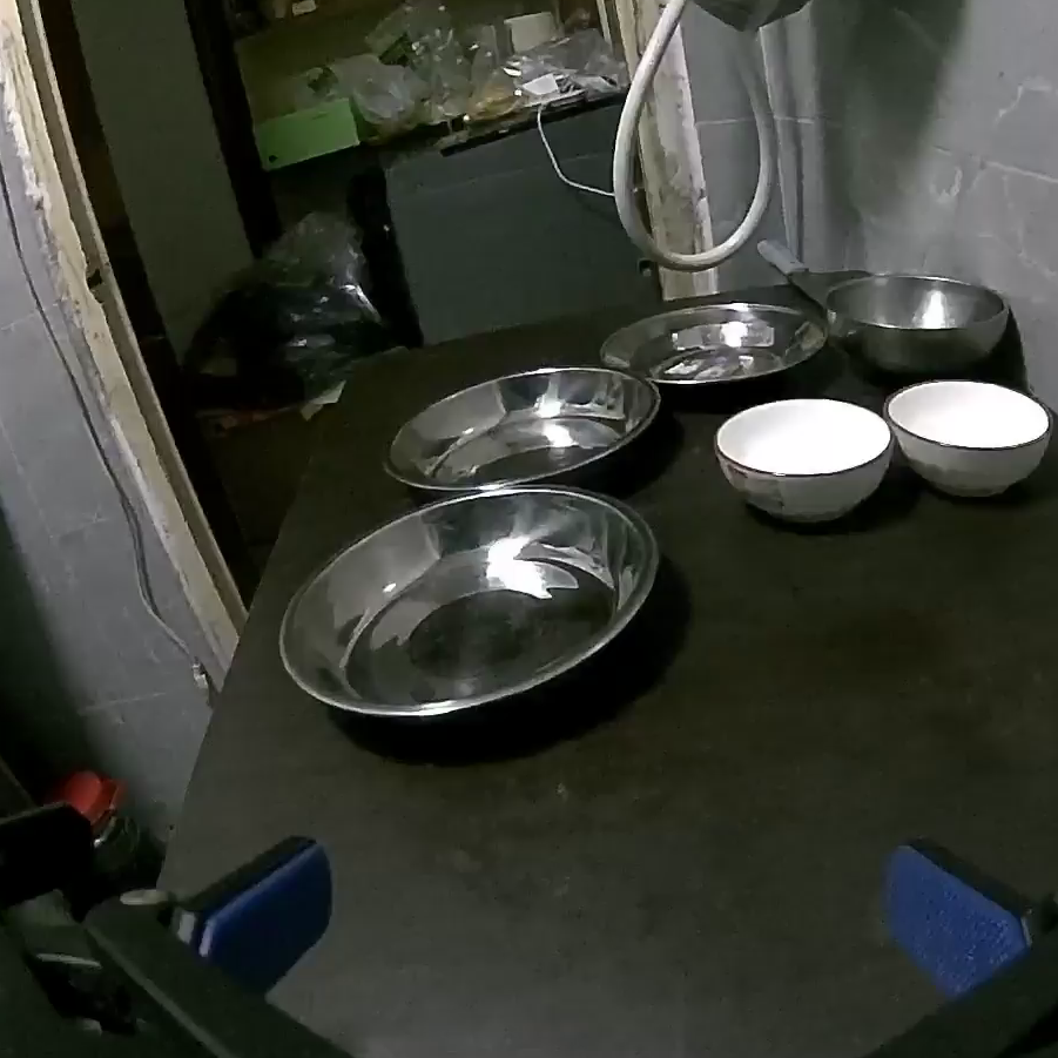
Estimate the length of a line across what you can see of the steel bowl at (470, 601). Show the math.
Real size: about 16.6 cm
Opposite edges: (284, 663), (654, 539)
Size in pixels = sqrt((654 - 284)^2 + (663 - 539)^2) = 390 px
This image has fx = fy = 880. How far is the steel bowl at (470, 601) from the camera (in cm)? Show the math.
Depth = focal length * real size / size in pixels = 880 * 16.6 / 390 = 37.5 cm
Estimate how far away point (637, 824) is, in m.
0.291
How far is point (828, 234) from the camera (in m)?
0.815
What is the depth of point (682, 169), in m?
0.907
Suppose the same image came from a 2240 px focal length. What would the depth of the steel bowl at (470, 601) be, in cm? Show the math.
Depth = focal length * real size / size in pixels = 2240 * 16.6 / 390 = 95.3 cm
